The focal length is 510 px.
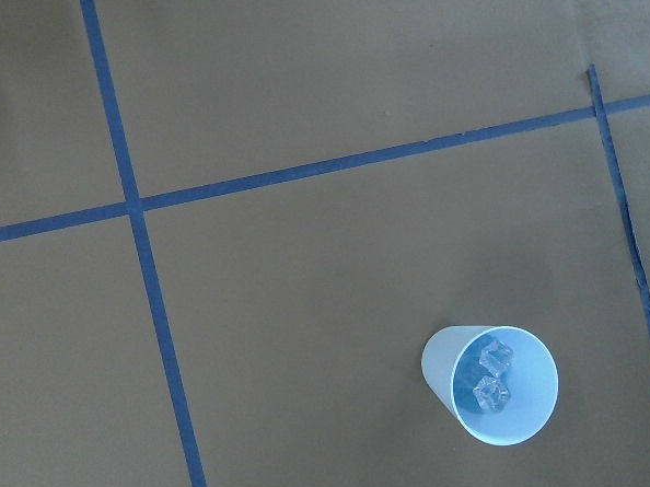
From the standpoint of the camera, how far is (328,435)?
15.49 inches

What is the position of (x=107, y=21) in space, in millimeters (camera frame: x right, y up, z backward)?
(-162, 165, -379)

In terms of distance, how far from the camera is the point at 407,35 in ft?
1.369

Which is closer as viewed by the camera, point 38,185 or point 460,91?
point 38,185

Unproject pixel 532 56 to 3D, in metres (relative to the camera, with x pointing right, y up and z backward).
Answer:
(0.179, 0.162, -0.435)

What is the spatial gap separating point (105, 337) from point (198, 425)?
0.093 metres

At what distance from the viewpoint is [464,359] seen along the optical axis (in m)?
0.389

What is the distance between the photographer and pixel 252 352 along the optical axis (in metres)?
0.387

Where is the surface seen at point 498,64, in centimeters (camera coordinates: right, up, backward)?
(14.8, 15.3, -42.9)

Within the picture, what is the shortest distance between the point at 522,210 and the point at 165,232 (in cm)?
29.0

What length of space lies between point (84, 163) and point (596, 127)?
422mm

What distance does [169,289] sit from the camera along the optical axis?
379 millimetres

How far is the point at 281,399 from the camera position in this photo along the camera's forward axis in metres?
0.389

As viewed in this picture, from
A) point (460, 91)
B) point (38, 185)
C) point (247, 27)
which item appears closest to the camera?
point (38, 185)

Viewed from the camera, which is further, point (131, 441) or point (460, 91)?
point (460, 91)

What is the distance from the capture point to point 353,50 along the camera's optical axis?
16.12 inches

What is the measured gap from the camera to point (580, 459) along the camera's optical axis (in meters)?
0.427

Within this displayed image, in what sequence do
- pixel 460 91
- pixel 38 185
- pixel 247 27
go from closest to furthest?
pixel 38 185 → pixel 247 27 → pixel 460 91

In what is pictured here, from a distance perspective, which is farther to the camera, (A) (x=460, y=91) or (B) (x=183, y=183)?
(A) (x=460, y=91)

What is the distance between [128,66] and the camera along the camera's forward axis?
0.381 meters

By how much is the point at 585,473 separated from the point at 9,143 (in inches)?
20.58

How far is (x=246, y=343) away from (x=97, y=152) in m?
0.178

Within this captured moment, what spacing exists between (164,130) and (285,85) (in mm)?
98
